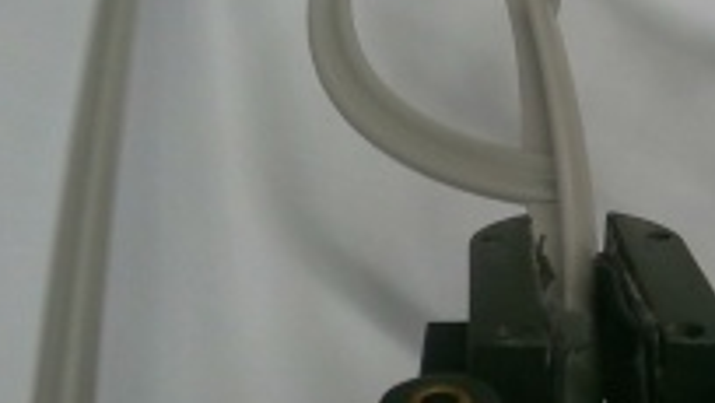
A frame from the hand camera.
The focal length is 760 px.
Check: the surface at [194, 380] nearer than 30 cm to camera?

yes

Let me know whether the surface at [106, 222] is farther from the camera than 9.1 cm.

yes

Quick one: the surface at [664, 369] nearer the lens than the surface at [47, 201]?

yes

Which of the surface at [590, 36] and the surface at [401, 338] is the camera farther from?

the surface at [590, 36]

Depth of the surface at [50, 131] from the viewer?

23.2 cm

